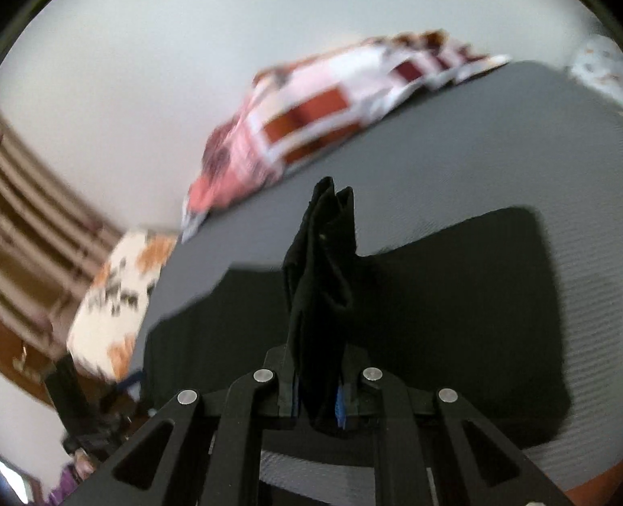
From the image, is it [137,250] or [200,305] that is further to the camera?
[137,250]

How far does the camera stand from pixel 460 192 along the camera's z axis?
0.630 ft

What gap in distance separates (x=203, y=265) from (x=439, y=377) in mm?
461

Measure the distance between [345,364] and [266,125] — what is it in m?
0.409

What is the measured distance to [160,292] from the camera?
0.591 meters

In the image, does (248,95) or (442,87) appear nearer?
(442,87)

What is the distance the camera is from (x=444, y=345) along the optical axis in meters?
0.128

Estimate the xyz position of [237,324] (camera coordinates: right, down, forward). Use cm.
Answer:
(-8.5, 8.1, 26.8)

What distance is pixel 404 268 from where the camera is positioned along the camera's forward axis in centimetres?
18.3

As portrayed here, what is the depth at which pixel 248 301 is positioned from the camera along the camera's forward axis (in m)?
0.282

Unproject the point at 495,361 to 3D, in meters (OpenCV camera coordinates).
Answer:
(0.106, 0.062, 0.104)

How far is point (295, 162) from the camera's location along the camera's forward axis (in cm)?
40.6

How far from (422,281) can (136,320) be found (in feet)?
2.641

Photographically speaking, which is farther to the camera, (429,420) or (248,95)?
(248,95)

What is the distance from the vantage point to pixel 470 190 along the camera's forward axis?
0.610 ft

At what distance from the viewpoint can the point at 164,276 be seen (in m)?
0.648

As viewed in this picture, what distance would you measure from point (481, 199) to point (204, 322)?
1.152 feet

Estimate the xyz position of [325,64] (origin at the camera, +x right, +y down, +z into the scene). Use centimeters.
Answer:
(2.2, -33.3, 34.3)

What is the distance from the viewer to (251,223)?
428 millimetres

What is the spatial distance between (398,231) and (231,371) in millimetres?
217

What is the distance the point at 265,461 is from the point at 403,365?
14.2 centimetres

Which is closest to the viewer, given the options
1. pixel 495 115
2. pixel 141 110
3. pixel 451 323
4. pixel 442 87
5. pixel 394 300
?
pixel 451 323

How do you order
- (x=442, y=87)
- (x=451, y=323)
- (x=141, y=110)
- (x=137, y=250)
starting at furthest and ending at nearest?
(x=137, y=250), (x=141, y=110), (x=442, y=87), (x=451, y=323)
